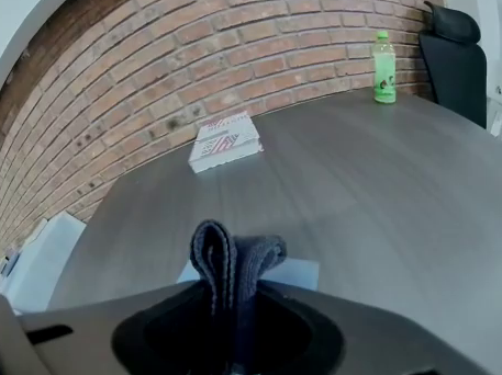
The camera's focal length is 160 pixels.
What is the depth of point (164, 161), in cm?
53.8
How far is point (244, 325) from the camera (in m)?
0.09
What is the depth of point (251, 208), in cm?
24.7
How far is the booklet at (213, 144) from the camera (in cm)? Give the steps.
Actual size ~ 16.9 cm
Endpoints: (191, 152), (256, 130)
Size in the image = sqrt((256 - 191)**2 + (152 - 130)**2) = 69 px
Depth = focal length * actual size / size in the image = 160 * 16.9 / 69 = 39.2 cm
